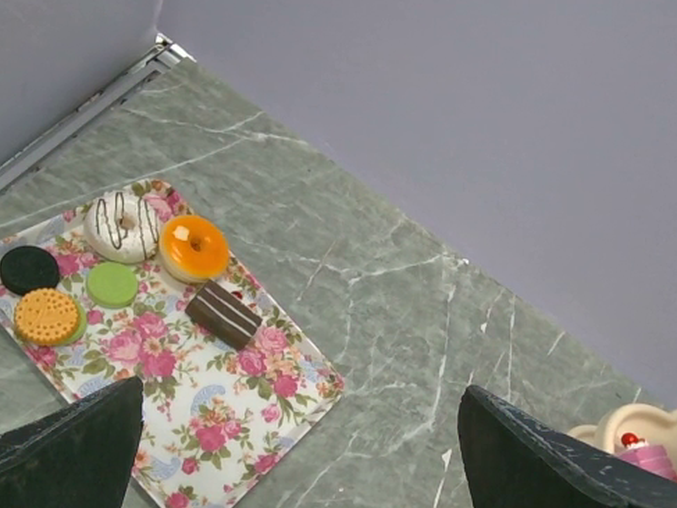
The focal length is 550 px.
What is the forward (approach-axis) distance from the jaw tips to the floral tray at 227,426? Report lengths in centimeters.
16 cm
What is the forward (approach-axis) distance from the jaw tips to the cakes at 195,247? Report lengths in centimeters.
32 cm
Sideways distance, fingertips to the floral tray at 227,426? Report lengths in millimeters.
80 mm left
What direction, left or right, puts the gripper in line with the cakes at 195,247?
Left
